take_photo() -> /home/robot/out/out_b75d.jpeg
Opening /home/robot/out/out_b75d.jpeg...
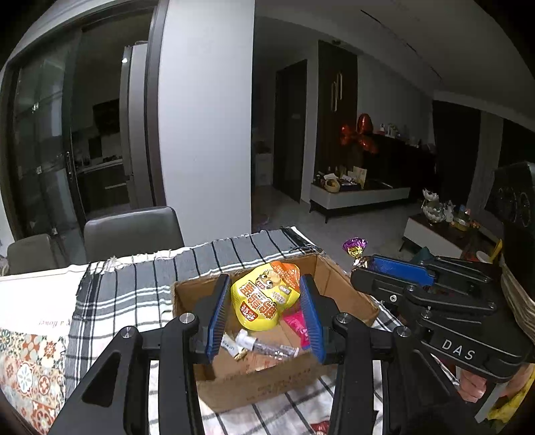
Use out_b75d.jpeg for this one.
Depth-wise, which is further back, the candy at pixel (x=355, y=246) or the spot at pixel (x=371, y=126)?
The spot at pixel (x=371, y=126).
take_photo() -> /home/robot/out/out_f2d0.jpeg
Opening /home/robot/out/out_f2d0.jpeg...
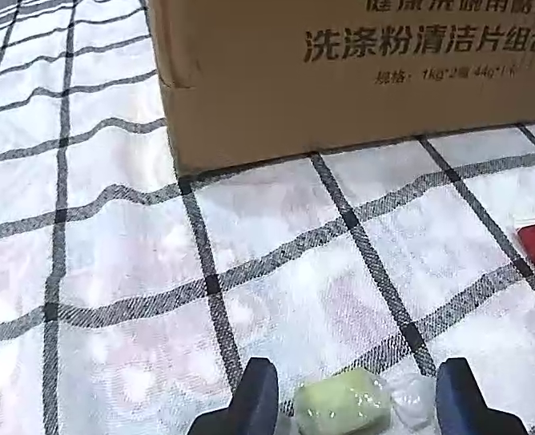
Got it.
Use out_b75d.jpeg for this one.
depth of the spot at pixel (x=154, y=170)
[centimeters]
Close to 111.1 centimetres.
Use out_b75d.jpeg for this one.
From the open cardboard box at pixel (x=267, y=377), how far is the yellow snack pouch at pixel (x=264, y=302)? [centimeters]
~12.6 centimetres
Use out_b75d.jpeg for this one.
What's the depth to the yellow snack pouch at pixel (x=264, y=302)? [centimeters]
Its depth is about 10.7 centimetres.
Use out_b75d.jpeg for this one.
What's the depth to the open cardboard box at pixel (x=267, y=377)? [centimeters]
Depth: 16.7 centimetres.
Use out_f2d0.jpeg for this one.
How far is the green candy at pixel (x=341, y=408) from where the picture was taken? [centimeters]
The camera is 12.4 centimetres from the green candy at pixel (x=341, y=408).
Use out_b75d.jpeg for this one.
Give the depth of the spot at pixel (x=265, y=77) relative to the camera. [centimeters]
The spot at pixel (x=265, y=77) sits about 284.6 centimetres away.
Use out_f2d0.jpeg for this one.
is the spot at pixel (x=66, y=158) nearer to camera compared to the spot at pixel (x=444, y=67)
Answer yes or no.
No.
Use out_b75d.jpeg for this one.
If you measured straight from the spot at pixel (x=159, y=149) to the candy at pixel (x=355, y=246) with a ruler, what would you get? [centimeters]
Just about 126.1 centimetres.
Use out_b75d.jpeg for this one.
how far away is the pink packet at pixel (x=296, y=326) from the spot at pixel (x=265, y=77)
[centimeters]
Somewhere around 373.8 centimetres.
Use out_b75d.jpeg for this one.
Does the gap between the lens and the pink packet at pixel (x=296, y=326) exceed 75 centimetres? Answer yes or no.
No.
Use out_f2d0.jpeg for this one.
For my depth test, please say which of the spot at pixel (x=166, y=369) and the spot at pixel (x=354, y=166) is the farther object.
My answer is the spot at pixel (x=354, y=166).
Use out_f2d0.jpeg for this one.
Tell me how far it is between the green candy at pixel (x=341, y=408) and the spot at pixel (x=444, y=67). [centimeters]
14.2 centimetres
